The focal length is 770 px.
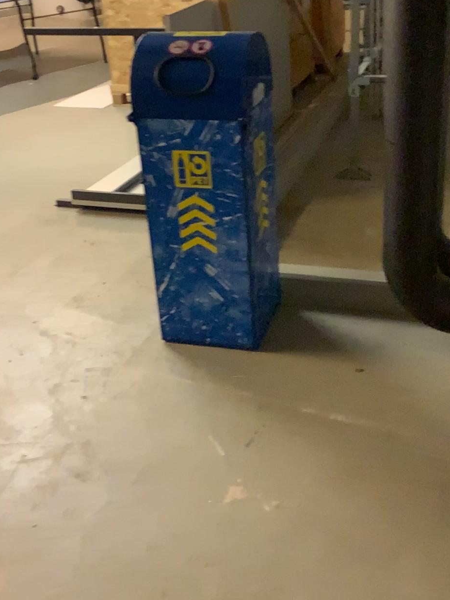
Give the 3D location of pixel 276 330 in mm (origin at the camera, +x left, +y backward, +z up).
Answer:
(-191, -2870, -110)

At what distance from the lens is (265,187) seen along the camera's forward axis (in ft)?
8.93

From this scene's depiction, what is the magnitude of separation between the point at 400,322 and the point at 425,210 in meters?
0.81

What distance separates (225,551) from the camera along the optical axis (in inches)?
77.3

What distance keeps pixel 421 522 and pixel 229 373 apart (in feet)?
2.89

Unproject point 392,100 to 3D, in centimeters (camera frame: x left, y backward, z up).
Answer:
(-43, -194, 51)

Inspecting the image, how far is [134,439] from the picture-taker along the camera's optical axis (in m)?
2.38

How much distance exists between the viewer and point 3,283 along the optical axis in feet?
11.0

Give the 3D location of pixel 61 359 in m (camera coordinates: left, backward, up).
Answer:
(0.58, -2.79, -0.21)

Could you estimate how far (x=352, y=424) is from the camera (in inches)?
92.8

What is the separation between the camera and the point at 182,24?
3.96m

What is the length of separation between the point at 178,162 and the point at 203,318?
590mm

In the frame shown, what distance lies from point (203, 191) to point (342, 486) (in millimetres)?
1008

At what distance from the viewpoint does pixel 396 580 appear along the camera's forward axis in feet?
6.05

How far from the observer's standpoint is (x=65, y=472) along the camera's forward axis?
7.42 feet

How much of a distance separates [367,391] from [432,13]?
120 cm

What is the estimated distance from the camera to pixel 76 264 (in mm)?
3471
